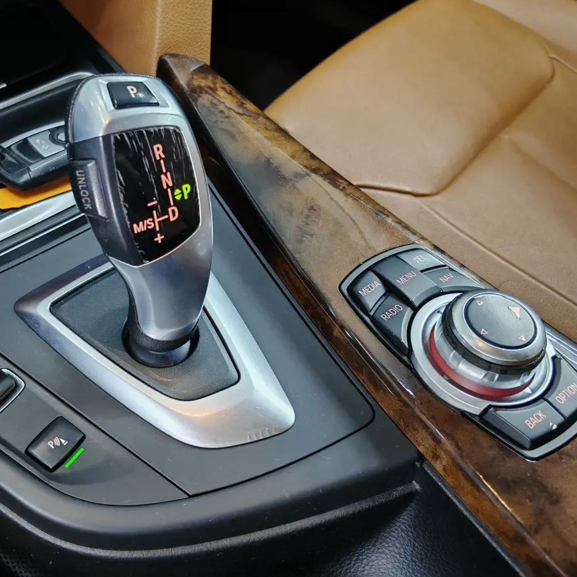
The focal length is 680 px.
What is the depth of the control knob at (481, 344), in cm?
29.7
